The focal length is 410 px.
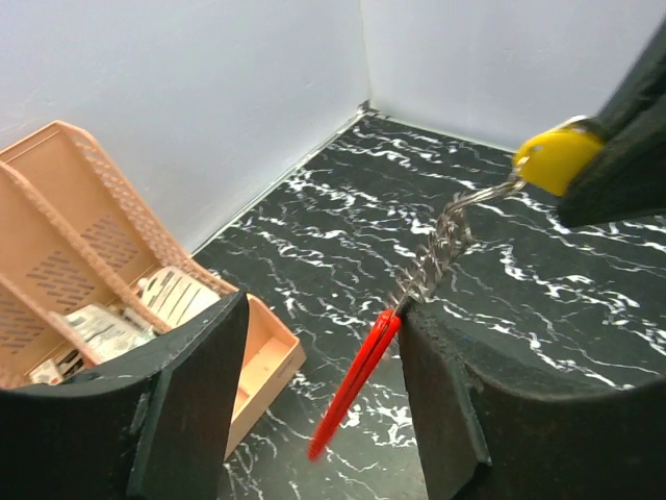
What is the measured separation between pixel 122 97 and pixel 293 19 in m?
0.327

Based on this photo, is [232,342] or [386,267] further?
[386,267]

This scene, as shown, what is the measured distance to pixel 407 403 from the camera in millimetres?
450

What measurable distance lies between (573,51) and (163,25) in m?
0.579

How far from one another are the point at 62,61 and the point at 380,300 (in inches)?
19.32

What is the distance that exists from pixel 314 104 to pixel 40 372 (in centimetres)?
64.0

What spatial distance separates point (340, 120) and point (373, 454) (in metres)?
0.671

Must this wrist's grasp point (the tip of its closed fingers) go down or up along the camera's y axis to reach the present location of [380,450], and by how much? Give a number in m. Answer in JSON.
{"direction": "down", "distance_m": 0.187}

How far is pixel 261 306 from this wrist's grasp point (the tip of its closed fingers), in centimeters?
34.0

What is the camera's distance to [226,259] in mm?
662

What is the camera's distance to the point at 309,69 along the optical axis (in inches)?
30.03

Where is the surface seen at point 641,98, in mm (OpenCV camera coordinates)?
(88, -43, 113)

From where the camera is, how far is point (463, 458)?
74 mm

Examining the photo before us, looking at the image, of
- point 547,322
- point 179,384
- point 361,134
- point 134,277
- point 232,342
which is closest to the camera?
point 179,384

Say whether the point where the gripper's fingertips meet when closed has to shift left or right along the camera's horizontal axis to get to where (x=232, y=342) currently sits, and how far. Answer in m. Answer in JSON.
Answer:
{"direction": "left", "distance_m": 0.026}

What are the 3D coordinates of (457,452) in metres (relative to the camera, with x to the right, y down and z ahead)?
(0.025, 0.038, 0.077)

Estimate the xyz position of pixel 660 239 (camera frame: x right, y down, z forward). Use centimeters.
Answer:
(44.1, -1.8, 53.0)

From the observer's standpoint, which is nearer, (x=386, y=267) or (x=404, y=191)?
(x=386, y=267)

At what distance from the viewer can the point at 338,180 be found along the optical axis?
0.745 metres

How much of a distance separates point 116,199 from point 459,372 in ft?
1.912

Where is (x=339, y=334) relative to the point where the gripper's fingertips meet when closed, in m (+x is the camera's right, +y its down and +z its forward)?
(0.020, 0.087, 0.377)

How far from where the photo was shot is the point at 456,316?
1.679 feet

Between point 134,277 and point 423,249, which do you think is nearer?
point 423,249

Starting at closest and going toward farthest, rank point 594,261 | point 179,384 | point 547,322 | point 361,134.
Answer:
1. point 179,384
2. point 547,322
3. point 594,261
4. point 361,134

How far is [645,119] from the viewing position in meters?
0.108

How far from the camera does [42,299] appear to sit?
53.7cm

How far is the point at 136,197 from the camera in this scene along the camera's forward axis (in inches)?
19.16
